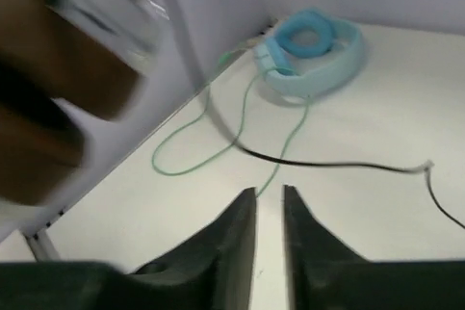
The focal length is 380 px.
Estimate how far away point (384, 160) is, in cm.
51.3
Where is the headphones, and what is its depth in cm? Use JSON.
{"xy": [340, 37], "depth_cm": 71.3}
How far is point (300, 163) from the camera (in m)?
0.57
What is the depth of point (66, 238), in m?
0.66
